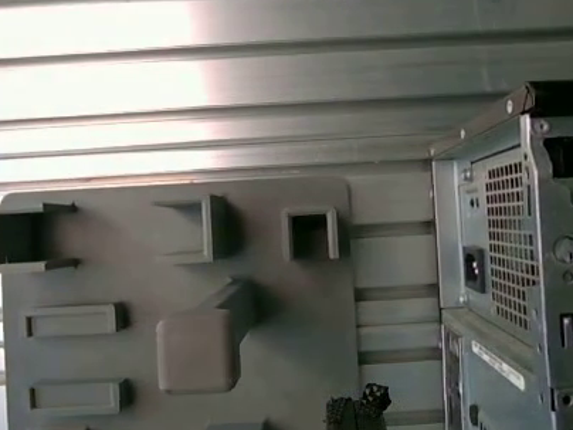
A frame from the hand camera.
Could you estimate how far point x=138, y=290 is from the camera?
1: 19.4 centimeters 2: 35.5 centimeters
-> 2
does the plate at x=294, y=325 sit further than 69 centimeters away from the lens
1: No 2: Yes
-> 1
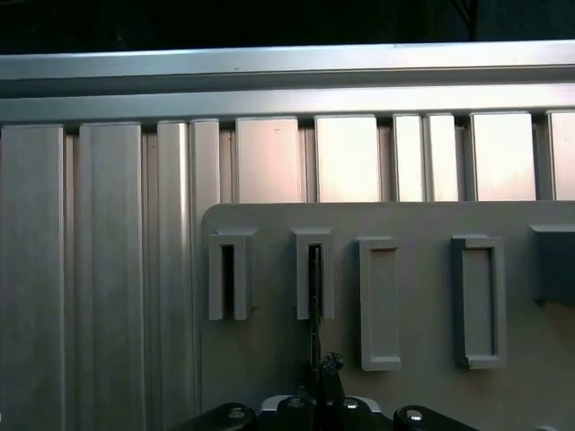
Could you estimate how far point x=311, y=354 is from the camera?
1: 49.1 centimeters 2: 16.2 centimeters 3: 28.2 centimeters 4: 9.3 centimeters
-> 2
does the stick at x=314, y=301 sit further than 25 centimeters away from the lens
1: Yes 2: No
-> 2
